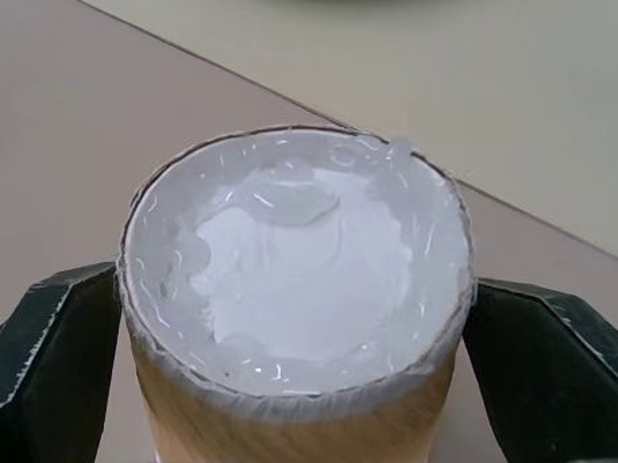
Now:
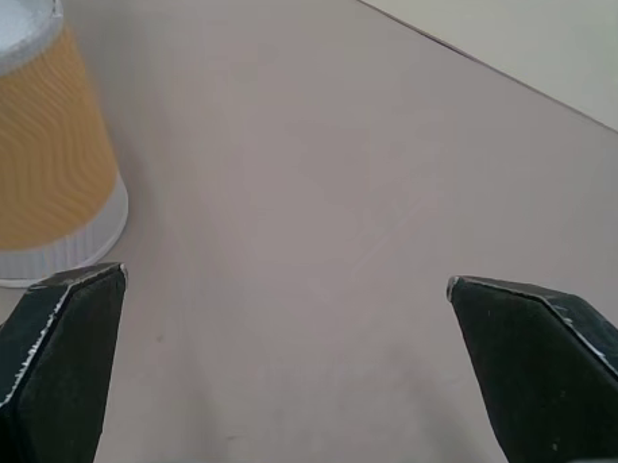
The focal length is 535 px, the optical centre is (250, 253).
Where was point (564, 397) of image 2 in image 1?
on the gripper
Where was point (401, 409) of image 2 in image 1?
out of view
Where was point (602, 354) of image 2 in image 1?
on the gripper
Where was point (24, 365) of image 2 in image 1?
on the gripper
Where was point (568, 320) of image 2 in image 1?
on the gripper
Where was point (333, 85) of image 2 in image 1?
hidden
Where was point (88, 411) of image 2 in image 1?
on the gripper
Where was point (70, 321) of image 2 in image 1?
on the gripper
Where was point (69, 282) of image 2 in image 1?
on the gripper
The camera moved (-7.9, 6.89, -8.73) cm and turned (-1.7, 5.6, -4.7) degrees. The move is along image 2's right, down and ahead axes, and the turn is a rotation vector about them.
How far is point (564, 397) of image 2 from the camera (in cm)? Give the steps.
In image 1: it moves with the camera, so can't triangulate
Depth ≈ 7.0 cm
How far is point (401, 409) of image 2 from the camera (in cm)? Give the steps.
In image 1: out of view, so can't triangulate
Depth ≈ 18.7 cm
